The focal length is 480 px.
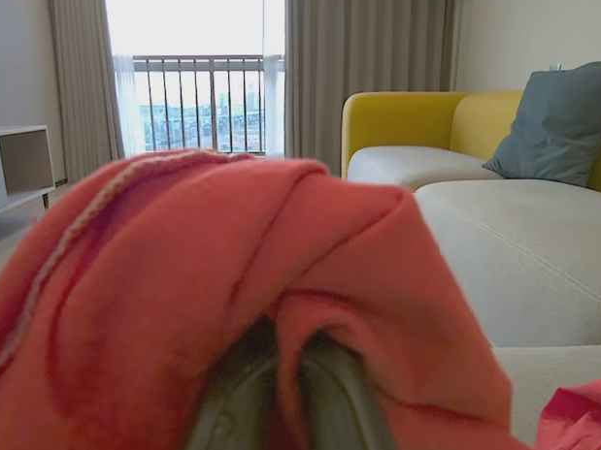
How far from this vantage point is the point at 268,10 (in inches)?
136.05

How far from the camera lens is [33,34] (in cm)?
298.9

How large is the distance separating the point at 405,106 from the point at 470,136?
0.46 metres

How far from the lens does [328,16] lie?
342.1 cm

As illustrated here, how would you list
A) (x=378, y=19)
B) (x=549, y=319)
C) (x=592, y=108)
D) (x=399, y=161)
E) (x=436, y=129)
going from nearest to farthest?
(x=549, y=319), (x=592, y=108), (x=399, y=161), (x=436, y=129), (x=378, y=19)

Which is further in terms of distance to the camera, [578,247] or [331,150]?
[331,150]

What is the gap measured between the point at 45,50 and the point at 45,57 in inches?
1.83

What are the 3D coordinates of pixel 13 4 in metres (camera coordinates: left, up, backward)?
(1.707, 1.311, -2.727)

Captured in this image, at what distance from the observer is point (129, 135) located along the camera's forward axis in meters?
3.51

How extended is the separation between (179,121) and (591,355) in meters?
3.48

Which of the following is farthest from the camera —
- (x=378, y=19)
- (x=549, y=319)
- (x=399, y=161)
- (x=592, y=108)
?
(x=378, y=19)

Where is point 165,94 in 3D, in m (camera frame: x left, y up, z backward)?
(1.022, 0.988, -3.589)

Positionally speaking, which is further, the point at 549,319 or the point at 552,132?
the point at 552,132

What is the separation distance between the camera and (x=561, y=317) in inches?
32.23

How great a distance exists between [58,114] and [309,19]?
1.92 metres

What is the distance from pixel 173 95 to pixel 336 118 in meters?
1.25

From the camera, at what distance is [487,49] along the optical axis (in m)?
2.98

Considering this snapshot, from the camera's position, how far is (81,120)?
3.40 metres

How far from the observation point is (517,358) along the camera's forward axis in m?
0.54

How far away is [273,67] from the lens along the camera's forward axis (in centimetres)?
358.0

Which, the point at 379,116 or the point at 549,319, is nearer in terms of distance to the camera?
the point at 549,319

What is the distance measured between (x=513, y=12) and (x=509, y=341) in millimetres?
2352

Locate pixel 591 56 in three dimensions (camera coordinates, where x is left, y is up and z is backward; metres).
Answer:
(-1.243, 0.719, -2.051)
